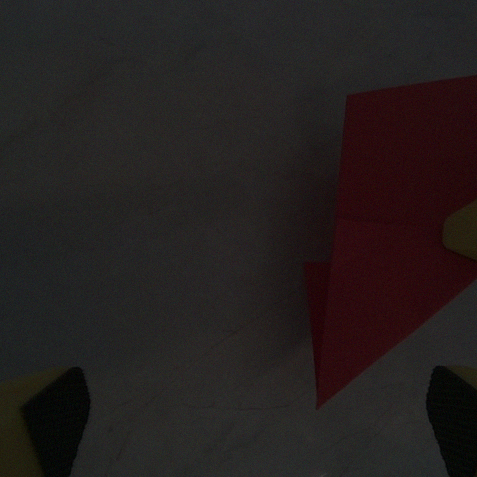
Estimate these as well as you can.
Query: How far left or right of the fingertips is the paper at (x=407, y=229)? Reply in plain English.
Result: I need to move sideways to line up with the paper at (x=407, y=229), and the move is 7.7 cm to the right.
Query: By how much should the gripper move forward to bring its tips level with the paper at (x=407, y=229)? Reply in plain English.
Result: In the gripper's forward direction, the gap from the tips to the paper at (x=407, y=229) measures 11.1 cm.
